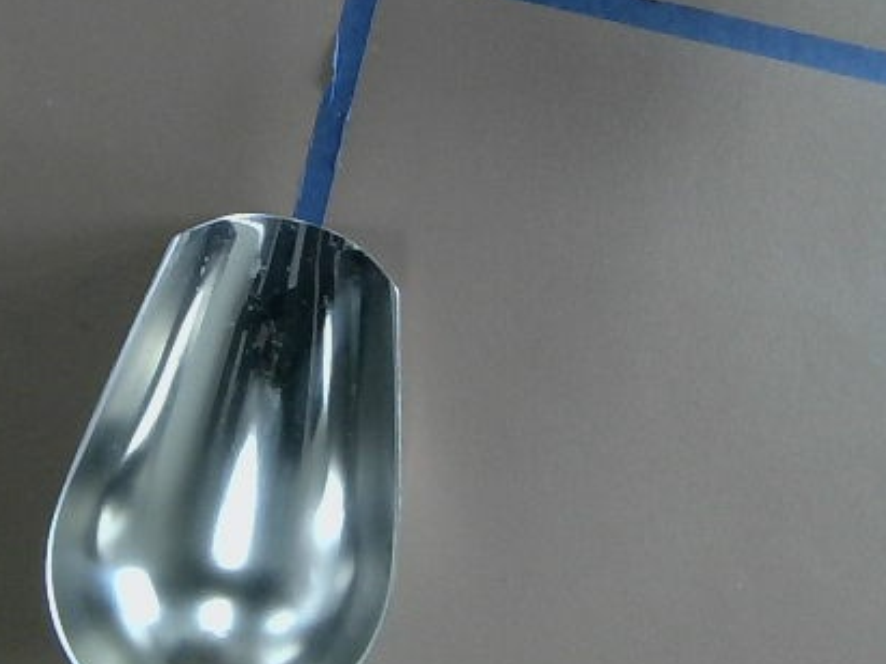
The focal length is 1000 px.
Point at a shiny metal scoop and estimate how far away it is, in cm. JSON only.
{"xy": [227, 509], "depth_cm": 29.2}
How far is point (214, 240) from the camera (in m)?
0.31
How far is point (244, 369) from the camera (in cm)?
29.9
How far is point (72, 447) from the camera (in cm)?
32.0
